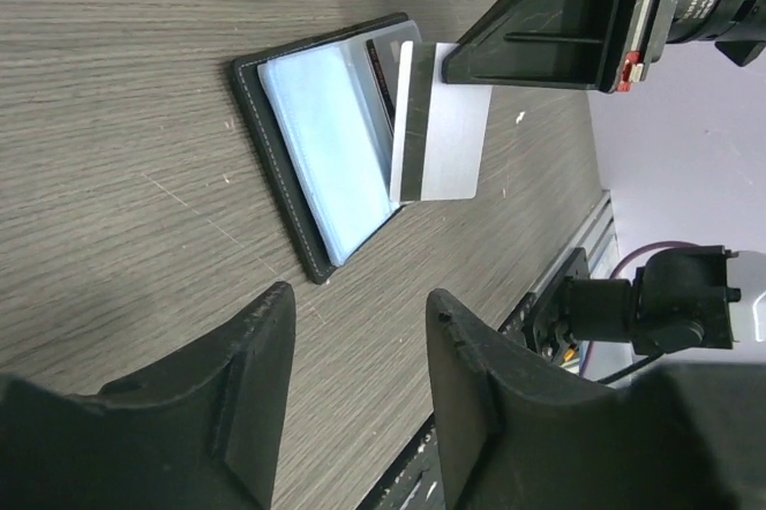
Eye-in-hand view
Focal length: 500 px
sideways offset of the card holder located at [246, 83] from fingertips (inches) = 1.8 to the left
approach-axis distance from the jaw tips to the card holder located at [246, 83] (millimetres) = 94
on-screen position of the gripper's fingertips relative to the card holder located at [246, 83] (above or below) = below
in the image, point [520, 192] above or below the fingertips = above
